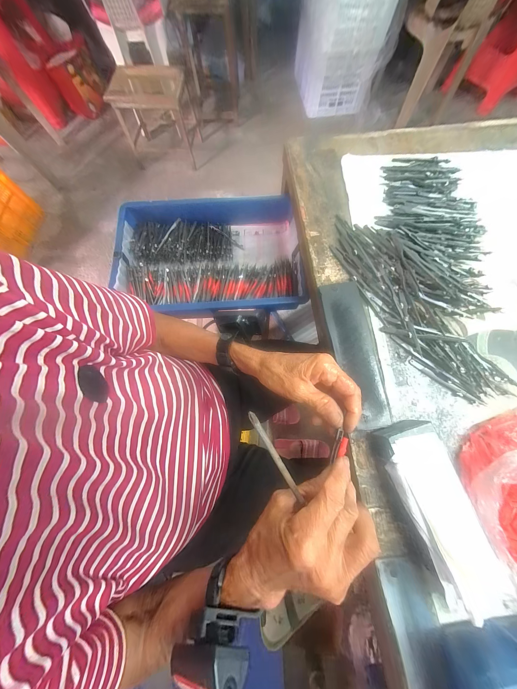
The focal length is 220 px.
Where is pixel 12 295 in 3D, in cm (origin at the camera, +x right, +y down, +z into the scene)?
(-17.6, -3.5, 15.9)

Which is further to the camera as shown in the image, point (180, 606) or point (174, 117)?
point (174, 117)

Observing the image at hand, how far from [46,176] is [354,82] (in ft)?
5.653

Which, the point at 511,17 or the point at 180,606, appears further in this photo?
the point at 511,17

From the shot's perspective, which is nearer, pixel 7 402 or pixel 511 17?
pixel 7 402

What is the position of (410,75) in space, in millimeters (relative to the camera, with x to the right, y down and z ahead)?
(983, -1749, 1440)

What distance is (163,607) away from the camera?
236 mm

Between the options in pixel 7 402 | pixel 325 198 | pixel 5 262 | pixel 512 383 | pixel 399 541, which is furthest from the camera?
pixel 325 198

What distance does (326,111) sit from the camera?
4.313ft

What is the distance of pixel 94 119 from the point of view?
50.03 inches

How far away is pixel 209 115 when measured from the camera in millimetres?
1259

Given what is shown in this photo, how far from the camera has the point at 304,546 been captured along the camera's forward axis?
0.153m

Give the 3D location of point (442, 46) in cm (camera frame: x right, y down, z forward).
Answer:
(83.0, -134.4, 100.1)

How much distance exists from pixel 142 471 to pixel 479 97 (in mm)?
2256

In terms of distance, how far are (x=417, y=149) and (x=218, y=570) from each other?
2.409 ft

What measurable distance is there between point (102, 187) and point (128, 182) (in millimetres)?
138

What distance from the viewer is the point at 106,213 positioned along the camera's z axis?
1165 millimetres

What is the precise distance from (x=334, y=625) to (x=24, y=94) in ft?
8.303

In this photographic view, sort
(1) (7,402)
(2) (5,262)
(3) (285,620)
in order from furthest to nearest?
(3) (285,620) > (2) (5,262) > (1) (7,402)

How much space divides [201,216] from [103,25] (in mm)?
1236

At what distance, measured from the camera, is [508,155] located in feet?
1.420

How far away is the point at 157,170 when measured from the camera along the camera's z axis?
4.025 feet

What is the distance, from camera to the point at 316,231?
1.271ft
